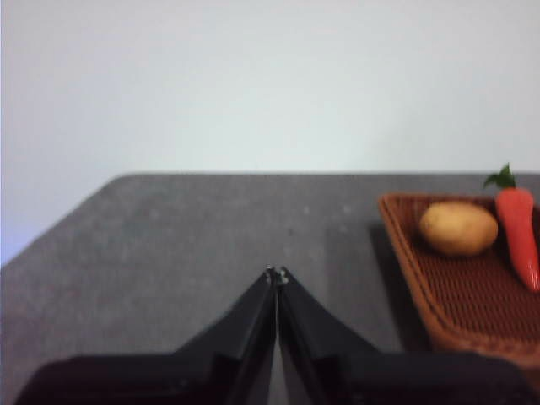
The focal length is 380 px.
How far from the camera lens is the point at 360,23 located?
2.213 ft

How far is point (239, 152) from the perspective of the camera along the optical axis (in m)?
0.759

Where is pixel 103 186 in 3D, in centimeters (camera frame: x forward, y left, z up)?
(71.6, 32.2, 3.0)

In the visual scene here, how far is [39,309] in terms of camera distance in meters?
0.375

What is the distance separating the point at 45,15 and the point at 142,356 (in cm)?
80.9

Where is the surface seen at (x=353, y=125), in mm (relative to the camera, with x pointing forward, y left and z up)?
(739, -148, 150)

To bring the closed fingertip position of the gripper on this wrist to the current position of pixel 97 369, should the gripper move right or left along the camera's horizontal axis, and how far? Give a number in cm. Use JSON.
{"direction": "left", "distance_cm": 2.6}

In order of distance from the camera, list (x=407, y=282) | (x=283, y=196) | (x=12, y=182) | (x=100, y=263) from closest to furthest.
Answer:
(x=407, y=282), (x=100, y=263), (x=283, y=196), (x=12, y=182)

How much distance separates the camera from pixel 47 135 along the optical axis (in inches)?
29.52

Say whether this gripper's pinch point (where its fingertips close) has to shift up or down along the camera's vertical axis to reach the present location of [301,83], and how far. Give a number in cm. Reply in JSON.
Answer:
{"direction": "up", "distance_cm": 25.3}

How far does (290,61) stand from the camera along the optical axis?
69.9cm

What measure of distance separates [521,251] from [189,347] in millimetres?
422

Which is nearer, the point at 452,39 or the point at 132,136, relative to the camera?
the point at 452,39

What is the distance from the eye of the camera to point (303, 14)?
0.671 meters

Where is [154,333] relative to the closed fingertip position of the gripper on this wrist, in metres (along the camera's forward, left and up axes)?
(0.220, 0.109, -0.087)

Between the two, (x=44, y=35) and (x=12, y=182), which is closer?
(x=44, y=35)

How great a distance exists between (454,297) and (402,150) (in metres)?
0.437

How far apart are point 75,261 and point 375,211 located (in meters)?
0.423

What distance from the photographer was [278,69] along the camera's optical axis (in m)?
0.705

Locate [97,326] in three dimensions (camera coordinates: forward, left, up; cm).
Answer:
(35.3, 16.4, -11.3)

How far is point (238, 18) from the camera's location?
2.216ft

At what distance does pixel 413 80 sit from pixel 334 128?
16.4 centimetres

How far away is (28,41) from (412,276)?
0.758m

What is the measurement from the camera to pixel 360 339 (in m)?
0.086

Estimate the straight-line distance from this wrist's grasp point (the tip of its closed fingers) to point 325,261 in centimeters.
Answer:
34.3

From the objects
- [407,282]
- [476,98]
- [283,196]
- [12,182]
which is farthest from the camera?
[12,182]

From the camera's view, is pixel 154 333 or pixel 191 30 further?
pixel 191 30
